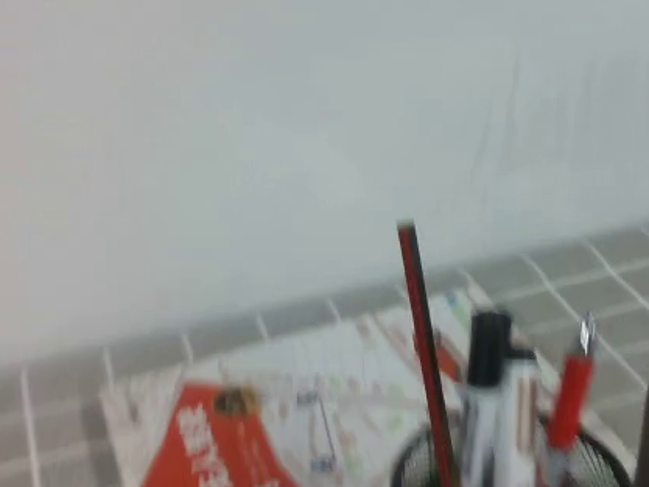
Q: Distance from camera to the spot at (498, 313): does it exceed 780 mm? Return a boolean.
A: false
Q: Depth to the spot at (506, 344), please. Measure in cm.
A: 36 cm
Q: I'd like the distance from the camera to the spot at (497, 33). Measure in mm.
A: 559 mm
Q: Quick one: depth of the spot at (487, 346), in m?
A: 0.36 m
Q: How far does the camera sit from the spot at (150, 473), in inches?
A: 19 in
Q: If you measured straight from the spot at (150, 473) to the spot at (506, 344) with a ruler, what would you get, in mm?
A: 215 mm
